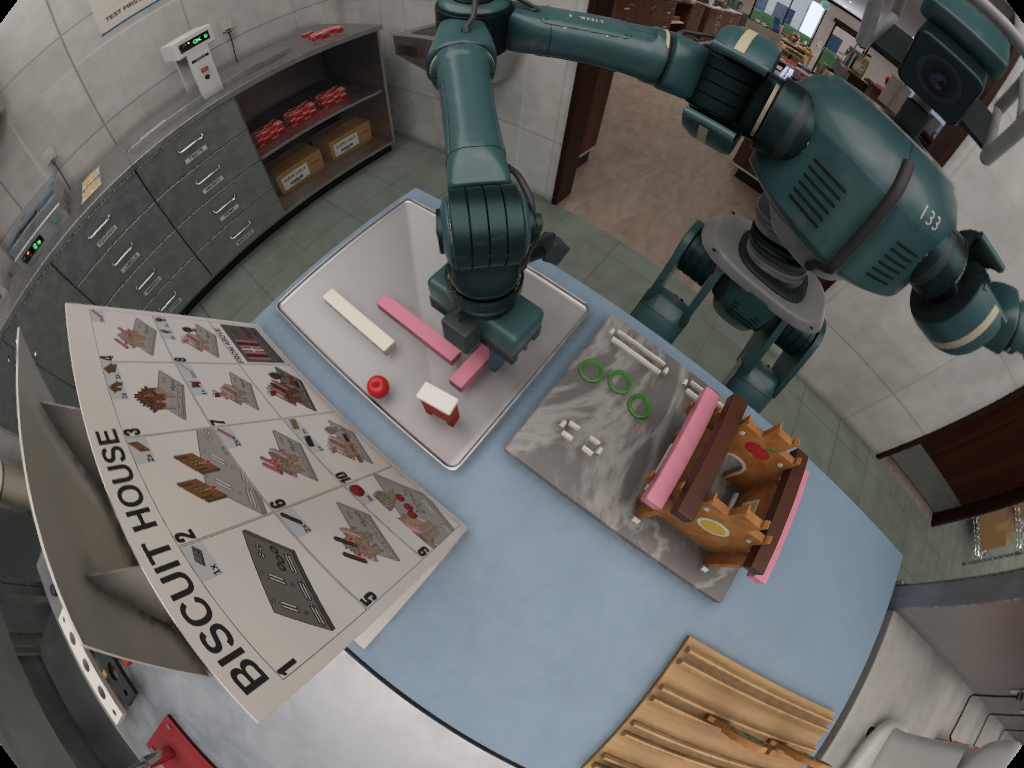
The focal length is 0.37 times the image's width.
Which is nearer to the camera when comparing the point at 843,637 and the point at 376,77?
the point at 843,637

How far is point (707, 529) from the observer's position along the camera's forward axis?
1.076 feet

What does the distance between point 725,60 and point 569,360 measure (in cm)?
43.3

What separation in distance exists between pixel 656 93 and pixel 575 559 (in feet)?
13.000

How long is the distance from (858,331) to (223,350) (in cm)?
196.1

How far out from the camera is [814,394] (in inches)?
58.41

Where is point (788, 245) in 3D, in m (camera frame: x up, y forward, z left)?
(0.197, 0.412, -0.394)

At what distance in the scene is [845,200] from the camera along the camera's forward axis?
0.844 feet

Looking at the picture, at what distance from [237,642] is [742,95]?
65.8 centimetres

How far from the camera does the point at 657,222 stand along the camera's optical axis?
182.7 cm

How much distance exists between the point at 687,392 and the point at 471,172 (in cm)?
36.6

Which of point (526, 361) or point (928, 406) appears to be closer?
point (526, 361)

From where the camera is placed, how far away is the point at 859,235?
0.259 meters

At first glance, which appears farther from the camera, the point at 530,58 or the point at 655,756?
the point at 530,58

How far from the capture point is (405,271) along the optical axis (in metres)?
0.517

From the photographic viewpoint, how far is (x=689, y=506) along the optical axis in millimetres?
288

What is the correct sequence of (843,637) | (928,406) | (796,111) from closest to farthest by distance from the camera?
(796,111), (843,637), (928,406)

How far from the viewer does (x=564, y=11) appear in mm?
274

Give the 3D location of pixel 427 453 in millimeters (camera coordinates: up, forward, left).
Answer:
(-79, 419, 97)

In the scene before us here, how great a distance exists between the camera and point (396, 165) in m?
1.893

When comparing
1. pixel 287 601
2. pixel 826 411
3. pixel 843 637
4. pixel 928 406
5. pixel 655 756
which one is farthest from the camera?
pixel 826 411

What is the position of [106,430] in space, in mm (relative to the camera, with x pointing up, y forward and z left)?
(-33, 156, 291)

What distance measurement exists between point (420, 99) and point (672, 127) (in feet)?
6.515
